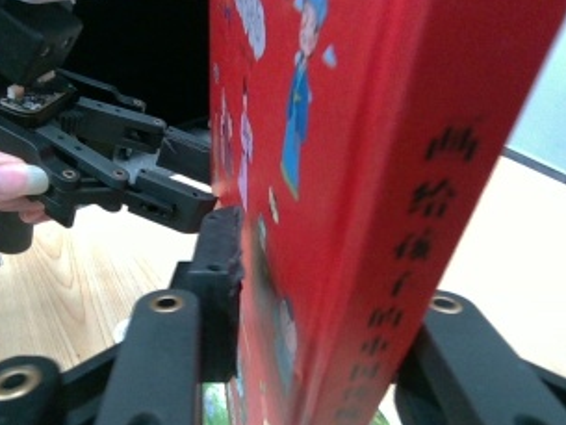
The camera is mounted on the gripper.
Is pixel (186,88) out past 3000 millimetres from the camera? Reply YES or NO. NO.
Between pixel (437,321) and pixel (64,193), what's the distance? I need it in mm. Roughly 155 millimetres.
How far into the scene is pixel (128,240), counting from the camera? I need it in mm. Roughly 354 millimetres.
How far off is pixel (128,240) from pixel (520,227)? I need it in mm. Roughly 358 millimetres.
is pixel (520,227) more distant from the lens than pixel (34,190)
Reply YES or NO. YES.
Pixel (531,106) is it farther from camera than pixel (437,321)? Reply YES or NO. YES.
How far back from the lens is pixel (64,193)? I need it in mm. Roughly 164 millimetres.
